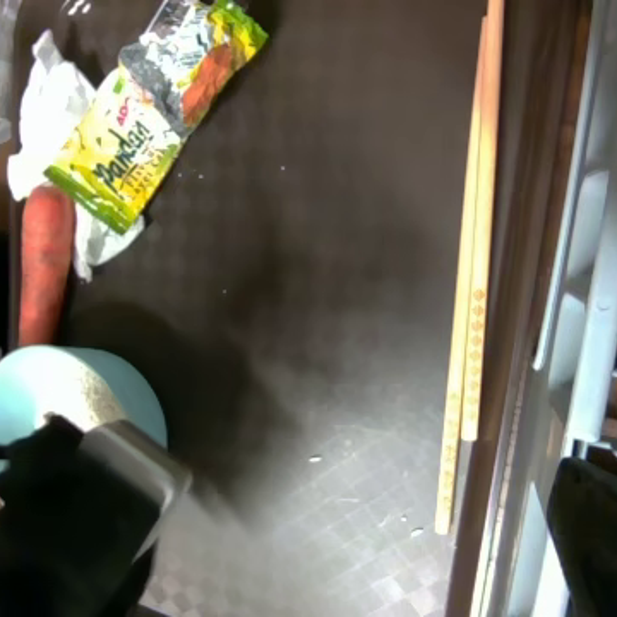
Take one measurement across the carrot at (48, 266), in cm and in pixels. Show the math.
Real span ~ 2.7 cm
Edge pixels: (23, 265), (69, 268)
Apparent span = sqrt((69 - 23)**2 + (268 - 265)**2) = 46 px
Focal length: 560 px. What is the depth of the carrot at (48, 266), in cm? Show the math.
Depth = focal length * real span / apparent span = 560 * 2.7 / 46 = 32.9 cm
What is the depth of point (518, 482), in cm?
24.5
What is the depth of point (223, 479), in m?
0.323
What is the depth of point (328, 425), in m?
0.293
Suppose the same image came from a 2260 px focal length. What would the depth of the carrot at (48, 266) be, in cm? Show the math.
Depth = focal length * real span / apparent span = 2260 * 2.7 / 46 = 132.7 cm
